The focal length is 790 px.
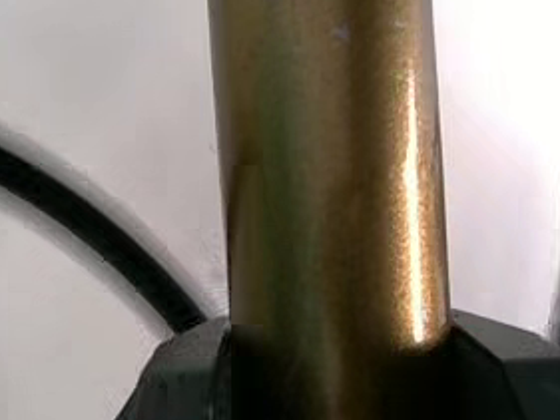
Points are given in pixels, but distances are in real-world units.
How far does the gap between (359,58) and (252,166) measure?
16mm

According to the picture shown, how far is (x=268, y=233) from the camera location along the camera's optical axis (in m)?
0.084

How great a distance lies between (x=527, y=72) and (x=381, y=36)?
0.351 m

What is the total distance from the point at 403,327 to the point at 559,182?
34.7cm

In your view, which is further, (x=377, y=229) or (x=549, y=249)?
(x=549, y=249)

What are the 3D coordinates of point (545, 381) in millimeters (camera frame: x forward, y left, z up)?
(71, -24, -16)

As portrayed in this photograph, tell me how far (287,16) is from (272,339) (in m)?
0.034

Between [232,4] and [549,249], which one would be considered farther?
[549,249]

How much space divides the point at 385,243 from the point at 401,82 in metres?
0.018

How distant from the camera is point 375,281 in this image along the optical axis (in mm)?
81

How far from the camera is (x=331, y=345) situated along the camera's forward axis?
8.0 centimetres

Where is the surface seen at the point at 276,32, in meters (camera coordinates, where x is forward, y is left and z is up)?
(0.086, 0.000, 0.019)

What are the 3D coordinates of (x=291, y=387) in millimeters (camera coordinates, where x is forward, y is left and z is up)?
(81, -1, -18)

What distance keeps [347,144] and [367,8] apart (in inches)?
0.58

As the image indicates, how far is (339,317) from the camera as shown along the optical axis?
8.0cm

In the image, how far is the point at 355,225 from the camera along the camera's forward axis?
0.082m

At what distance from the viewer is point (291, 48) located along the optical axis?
8.5cm

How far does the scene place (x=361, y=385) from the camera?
0.260 feet

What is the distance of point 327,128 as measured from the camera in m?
0.083

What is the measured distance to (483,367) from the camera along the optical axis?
0.251ft
